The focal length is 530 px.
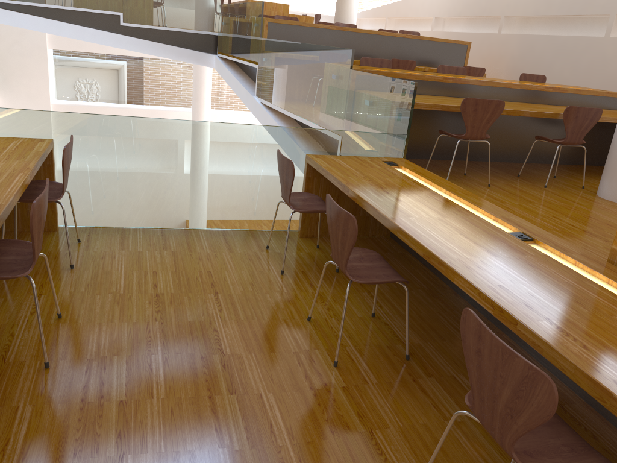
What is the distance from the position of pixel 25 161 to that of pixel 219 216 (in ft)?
4.44

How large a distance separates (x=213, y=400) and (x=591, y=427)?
60.1 inches

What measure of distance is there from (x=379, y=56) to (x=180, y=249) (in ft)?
17.5

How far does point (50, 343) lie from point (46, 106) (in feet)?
40.2

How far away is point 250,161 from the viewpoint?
3.74m

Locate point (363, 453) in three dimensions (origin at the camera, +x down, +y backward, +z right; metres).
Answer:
(0.79, -1.89, 0.19)

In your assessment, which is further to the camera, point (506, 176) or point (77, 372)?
point (506, 176)

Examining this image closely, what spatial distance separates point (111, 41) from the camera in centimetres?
893

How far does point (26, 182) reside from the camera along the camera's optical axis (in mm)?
2554

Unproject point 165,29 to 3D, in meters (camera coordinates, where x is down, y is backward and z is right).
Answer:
(-3.44, -9.08, -2.43)

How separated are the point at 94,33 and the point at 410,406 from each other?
8688mm

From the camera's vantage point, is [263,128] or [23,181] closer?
[23,181]

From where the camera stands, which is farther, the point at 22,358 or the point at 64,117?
the point at 64,117

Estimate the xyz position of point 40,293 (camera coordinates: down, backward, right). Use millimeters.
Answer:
(316, -2737, -1372)

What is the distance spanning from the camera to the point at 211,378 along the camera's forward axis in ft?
7.26

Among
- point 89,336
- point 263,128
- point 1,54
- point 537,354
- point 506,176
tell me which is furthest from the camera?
point 1,54

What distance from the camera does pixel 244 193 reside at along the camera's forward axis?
3812 millimetres

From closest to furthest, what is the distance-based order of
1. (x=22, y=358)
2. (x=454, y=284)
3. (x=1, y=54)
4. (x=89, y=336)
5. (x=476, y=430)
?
(x=476, y=430), (x=22, y=358), (x=89, y=336), (x=454, y=284), (x=1, y=54)

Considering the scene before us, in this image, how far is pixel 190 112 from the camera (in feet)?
46.0

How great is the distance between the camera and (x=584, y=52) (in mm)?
6950

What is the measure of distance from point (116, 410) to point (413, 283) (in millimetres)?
1948

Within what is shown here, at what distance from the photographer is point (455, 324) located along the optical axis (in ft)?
9.43

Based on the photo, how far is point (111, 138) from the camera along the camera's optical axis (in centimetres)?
349
